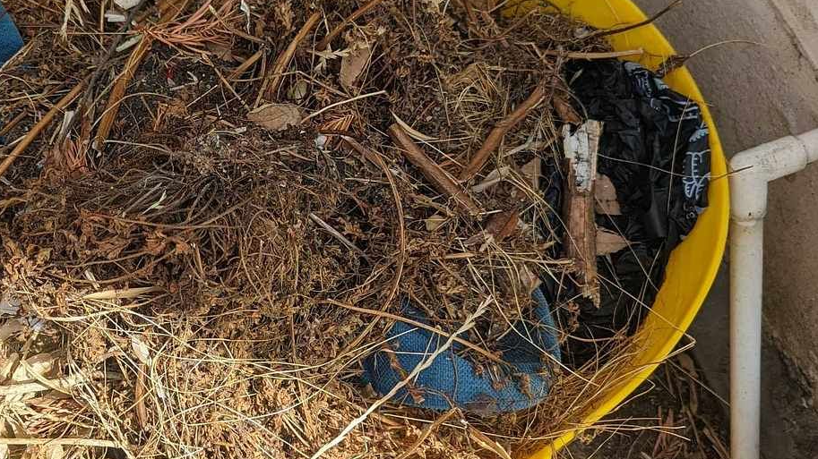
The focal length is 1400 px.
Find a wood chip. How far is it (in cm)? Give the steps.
Position in the image: (581, 205)
Opposite edges: (580, 127), (593, 302)
Size in pixels = √((593 - 580)² + (302 - 127)²) = 175 px
Actual size ≈ 10.1 cm
Distance from the camera = focal length · actual size / size in pixels = 1400 · 10.1 / 175 = 80.8 cm
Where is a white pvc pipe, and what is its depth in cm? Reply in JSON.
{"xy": [745, 387], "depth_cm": 79.4}
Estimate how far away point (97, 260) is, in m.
0.774
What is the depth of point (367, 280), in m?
0.771
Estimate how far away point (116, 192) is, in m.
0.778
